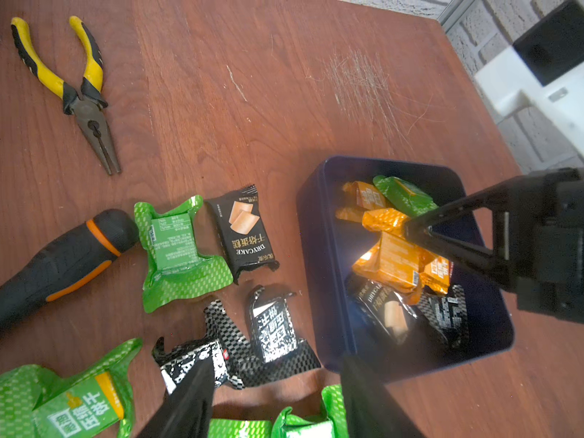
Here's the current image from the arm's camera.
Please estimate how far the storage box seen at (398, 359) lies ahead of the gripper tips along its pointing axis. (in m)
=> 0.101 metres
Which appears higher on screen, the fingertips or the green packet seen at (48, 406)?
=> the fingertips
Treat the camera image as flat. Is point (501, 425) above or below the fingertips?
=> below
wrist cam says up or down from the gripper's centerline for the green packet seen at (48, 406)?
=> down
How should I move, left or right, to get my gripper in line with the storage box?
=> right
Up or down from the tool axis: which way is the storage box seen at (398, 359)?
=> down
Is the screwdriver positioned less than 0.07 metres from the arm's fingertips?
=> nope
